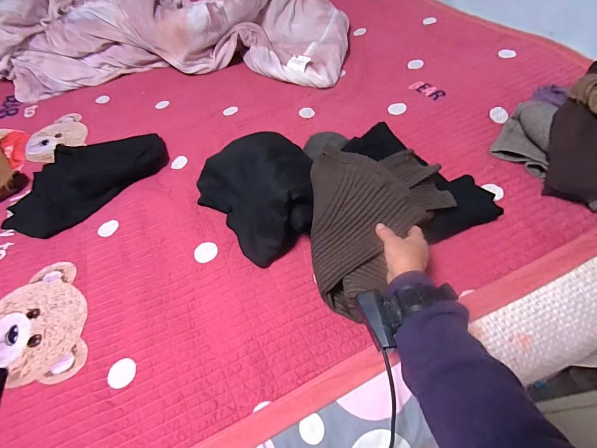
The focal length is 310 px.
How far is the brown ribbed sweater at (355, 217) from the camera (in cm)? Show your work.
Opposite edges: (356, 153), (356, 323)
Real span ≈ 28.5 cm
Apparent span = 323 − 153 = 170 px
Depth = focal length × real span / apparent span = 310 × 28.5 / 170 = 52.0 cm
